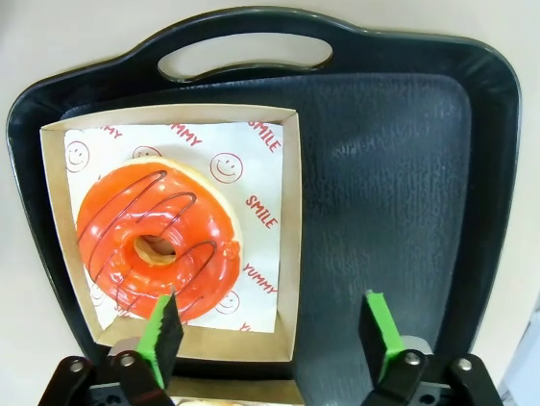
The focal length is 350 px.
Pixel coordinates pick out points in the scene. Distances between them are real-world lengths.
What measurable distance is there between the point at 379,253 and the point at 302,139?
8.5 centimetres

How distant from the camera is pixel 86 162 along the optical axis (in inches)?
6.63

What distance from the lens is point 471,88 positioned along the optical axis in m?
0.163

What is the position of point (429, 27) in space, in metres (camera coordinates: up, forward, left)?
(0.095, 0.159, -0.087)

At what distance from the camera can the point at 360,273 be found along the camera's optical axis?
0.693ft

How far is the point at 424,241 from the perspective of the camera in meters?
0.202

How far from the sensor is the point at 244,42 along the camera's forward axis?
6.33 inches

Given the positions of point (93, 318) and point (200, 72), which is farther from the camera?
point (93, 318)

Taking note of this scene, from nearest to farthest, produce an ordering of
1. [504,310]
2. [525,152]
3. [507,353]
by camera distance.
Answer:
[525,152] → [504,310] → [507,353]

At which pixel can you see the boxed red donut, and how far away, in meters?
[158, 248], 0.182 meters

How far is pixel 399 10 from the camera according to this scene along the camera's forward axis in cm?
15.7

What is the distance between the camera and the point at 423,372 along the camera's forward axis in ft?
0.285

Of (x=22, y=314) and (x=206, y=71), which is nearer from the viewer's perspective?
(x=206, y=71)

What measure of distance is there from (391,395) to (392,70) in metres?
0.151

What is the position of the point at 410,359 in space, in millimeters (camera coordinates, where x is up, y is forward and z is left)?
(-46, 91, -42)

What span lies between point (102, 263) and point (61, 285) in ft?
0.196

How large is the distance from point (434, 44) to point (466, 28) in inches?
1.66

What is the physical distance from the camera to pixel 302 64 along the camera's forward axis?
16.6 cm
